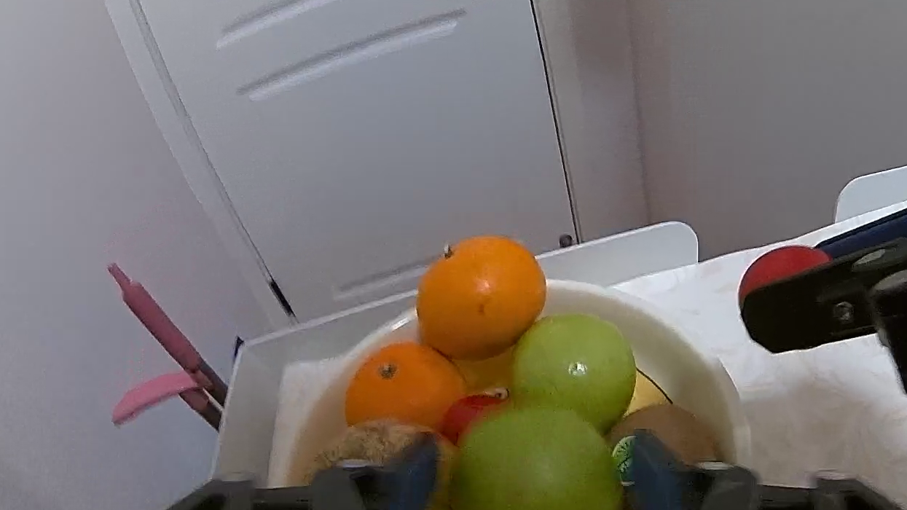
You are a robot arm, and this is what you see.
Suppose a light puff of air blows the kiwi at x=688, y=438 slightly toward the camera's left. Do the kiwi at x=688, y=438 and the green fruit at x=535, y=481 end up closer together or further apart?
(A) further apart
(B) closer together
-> (B)
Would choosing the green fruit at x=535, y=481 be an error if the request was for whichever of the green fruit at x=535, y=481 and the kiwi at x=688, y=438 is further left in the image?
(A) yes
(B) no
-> (B)
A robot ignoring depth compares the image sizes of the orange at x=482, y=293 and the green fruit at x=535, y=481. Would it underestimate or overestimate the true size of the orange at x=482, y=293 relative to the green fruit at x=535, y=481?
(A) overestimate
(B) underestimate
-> (B)
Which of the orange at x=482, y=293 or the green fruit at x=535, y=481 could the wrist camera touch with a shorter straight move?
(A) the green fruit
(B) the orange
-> (A)
